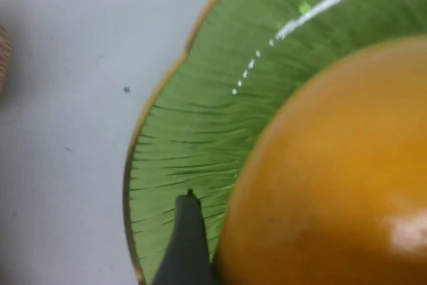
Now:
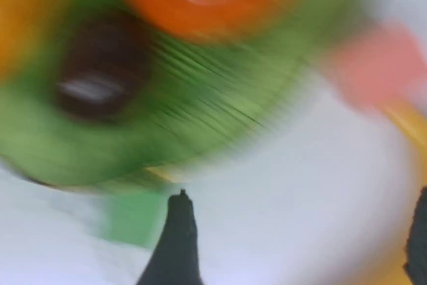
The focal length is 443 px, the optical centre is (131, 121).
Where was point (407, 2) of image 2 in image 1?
out of view
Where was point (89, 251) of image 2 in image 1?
out of view
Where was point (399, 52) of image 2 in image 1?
out of view
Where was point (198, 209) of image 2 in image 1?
out of view
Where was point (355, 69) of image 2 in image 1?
out of view
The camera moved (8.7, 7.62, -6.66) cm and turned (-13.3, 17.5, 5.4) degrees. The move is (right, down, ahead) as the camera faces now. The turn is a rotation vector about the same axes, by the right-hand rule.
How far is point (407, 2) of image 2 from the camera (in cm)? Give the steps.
In image 1: out of view, so can't triangulate
Estimated depth ≈ 23.4 cm
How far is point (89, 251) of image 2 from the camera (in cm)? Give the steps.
In image 1: out of view, so can't triangulate
Estimated depth ≈ 28.2 cm
